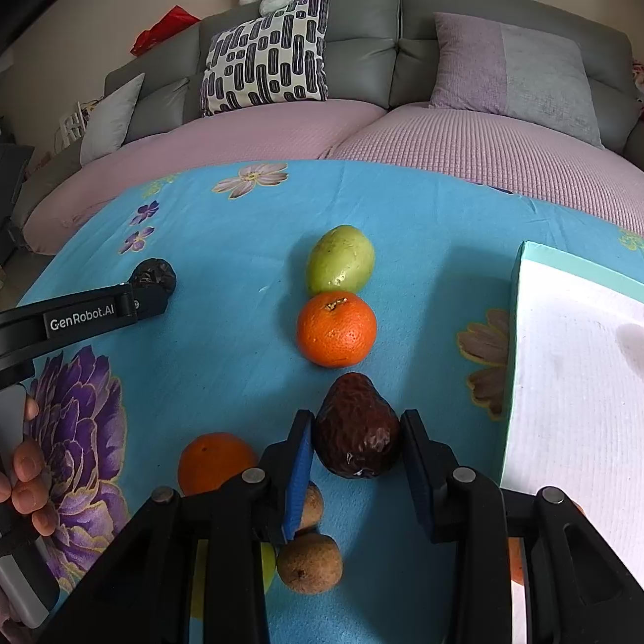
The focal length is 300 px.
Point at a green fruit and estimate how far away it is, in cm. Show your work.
Pixel: (343, 255)
Edge pixels: (309, 261), (374, 257)
Apparent size = √((374 - 309)² + (261 - 257)²) = 65 px
Actual size ≈ 3.7 cm
Distance from the camera = focal length × actual size / apparent size = 300 × 3.7 / 65 = 17.1 cm
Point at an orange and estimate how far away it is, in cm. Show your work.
Pixel: (337, 327)
Edge pixels: (296, 329), (376, 329)
Apparent size = 376 - 296 = 80 px
Actual size ≈ 3.7 cm
Distance from the camera = focal length × actual size / apparent size = 300 × 3.7 / 80 = 13.9 cm
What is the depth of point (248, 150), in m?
0.384
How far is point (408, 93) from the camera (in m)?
0.615
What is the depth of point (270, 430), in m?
0.130
